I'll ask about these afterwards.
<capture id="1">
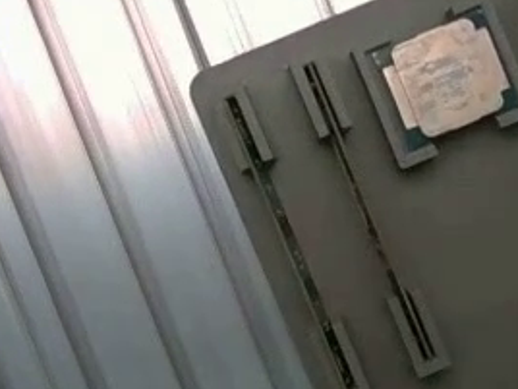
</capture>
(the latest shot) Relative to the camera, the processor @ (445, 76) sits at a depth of thirty-two centimetres.
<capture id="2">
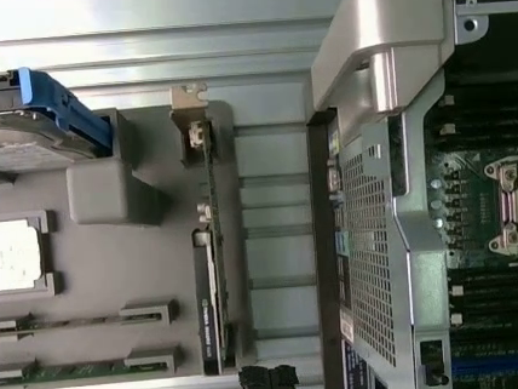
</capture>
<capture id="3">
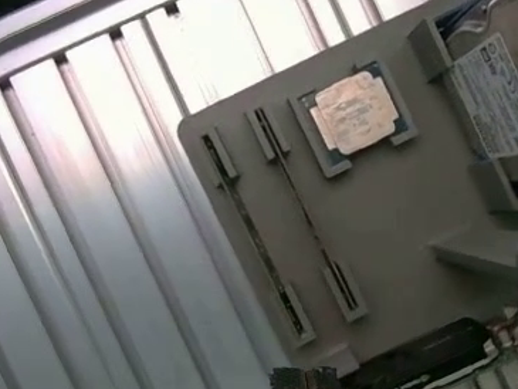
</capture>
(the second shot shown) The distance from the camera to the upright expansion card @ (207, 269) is twenty-nine centimetres.
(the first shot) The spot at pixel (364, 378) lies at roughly thirty-two centimetres from the camera.
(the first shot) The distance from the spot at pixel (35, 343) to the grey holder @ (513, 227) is twenty-two centimetres.
